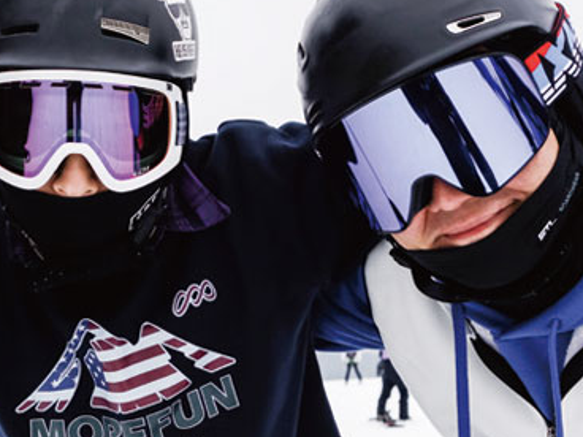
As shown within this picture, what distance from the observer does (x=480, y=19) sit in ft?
5.01

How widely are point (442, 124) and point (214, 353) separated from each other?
67 cm

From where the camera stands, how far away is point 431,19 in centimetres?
151

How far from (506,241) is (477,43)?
39 centimetres

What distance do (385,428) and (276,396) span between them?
1092 cm

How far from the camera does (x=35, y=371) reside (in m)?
1.61

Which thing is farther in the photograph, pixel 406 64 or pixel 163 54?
pixel 163 54

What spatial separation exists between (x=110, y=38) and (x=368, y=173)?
0.68 m

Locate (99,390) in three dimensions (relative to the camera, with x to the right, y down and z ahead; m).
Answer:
(-0.42, 0.37, 1.60)

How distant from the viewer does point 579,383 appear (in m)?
1.43

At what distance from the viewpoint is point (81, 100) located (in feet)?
5.38

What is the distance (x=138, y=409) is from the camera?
5.22 feet

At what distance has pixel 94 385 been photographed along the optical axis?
5.30 ft

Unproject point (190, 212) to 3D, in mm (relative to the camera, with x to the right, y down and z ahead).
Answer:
(-228, -12, 1699)

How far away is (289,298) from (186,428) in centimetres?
36

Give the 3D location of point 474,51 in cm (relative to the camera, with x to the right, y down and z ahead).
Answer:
(36, -33, 152)

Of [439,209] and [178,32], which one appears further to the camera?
[178,32]

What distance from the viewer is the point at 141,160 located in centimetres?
167

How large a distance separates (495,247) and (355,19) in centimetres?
53

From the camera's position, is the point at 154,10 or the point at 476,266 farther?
the point at 154,10

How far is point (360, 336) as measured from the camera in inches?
73.5
